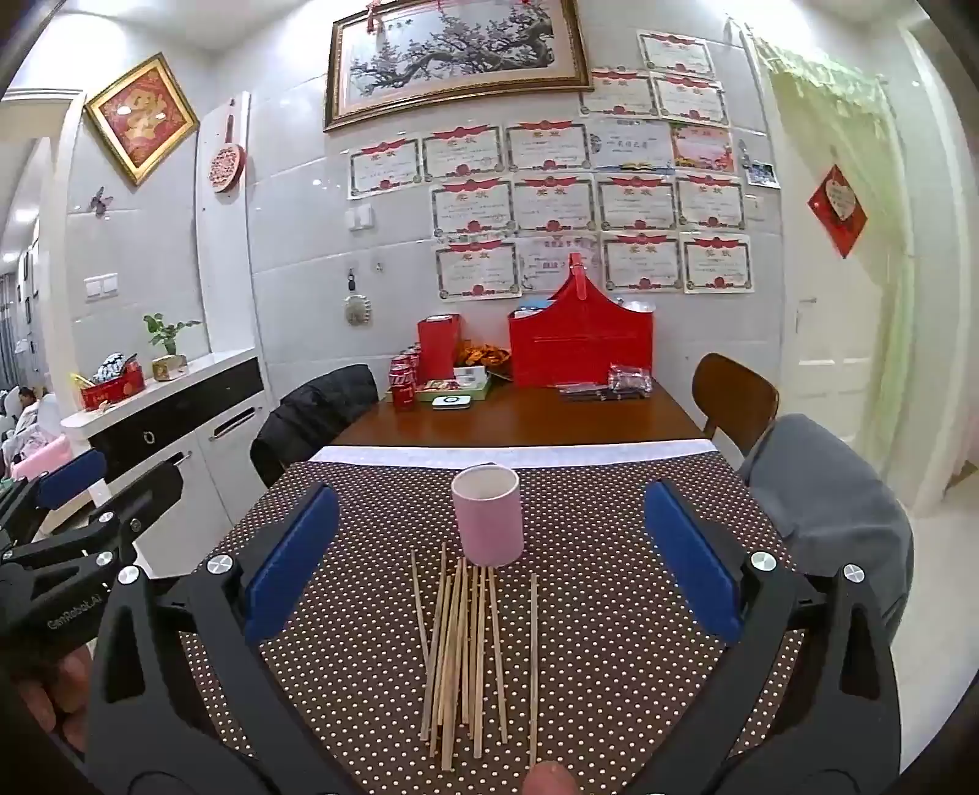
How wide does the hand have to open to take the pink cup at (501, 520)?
Roughly 7.5 centimeters

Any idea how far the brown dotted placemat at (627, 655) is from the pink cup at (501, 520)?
Roughly 21.0 centimeters

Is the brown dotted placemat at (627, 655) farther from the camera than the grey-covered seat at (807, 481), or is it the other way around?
The grey-covered seat

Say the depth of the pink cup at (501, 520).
Roughly 40.9 centimeters

